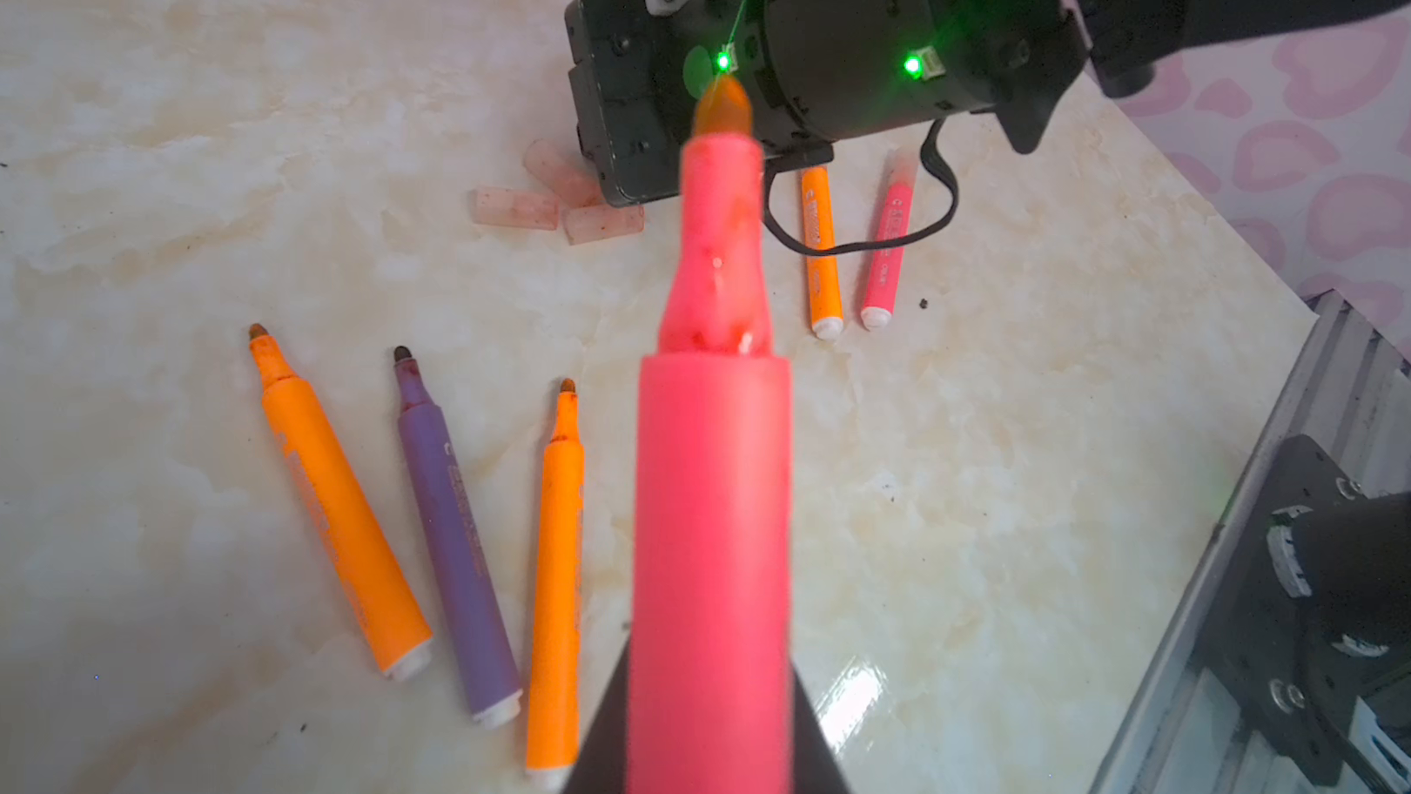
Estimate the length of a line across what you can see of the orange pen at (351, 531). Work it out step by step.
Real size: about 12.3 cm
Opposite edges: (257, 324), (415, 672)
Apparent size = sqrt((415 - 257)^2 + (672 - 324)^2) = 382 px
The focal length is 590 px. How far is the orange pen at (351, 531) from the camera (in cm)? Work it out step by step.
Distance from the camera = focal length * real size / apparent size = 590 * 12.3 / 382 = 19.0 cm
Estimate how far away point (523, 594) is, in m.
0.202
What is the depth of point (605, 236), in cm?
27.4
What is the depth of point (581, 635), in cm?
20.2
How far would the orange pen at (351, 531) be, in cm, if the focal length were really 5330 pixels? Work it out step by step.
Distance from the camera = focal length * real size / apparent size = 5330 * 12.3 / 382 = 171.6 cm
